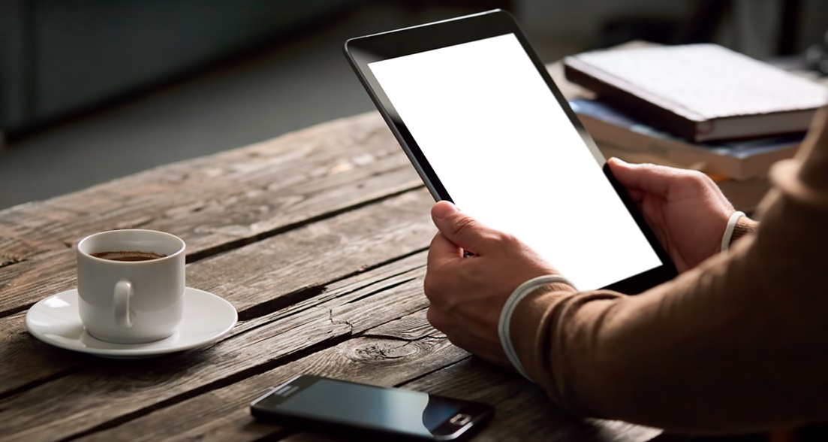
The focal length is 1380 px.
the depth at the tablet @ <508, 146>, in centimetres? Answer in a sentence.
The z-distance from the camera to the tablet @ <508, 146> is 91.7 centimetres.
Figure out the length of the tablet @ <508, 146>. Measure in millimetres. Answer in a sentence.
The physical length of the tablet @ <508, 146> comes to roughly 245 millimetres.
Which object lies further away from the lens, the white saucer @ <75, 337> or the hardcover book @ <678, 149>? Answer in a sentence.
Comparing how far the white saucer @ <75, 337> and the hardcover book @ <678, 149> are from the camera, the farther is the hardcover book.
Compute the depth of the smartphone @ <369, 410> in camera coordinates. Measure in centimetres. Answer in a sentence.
The z-distance from the camera to the smartphone @ <369, 410> is 75.3 centimetres.
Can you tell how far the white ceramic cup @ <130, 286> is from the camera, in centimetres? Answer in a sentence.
Seen from the camera, the white ceramic cup @ <130, 286> lies at a depth of 80.0 centimetres.
